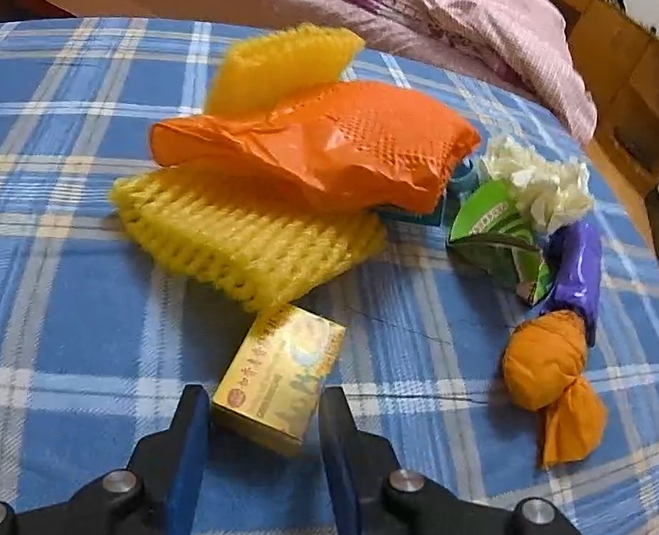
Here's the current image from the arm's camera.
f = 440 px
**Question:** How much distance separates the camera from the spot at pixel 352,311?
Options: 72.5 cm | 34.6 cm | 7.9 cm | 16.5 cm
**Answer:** 16.5 cm

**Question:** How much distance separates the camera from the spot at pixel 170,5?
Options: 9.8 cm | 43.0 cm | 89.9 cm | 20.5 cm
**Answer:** 89.9 cm

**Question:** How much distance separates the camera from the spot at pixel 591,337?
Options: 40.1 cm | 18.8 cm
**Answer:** 18.8 cm

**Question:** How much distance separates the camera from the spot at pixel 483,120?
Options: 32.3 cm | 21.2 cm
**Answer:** 32.3 cm

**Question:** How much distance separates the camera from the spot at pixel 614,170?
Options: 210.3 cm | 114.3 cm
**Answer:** 210.3 cm

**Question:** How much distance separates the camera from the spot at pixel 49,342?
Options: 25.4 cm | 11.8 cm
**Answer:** 11.8 cm

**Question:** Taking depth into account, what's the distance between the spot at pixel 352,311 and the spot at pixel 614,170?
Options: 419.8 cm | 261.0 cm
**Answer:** 261.0 cm

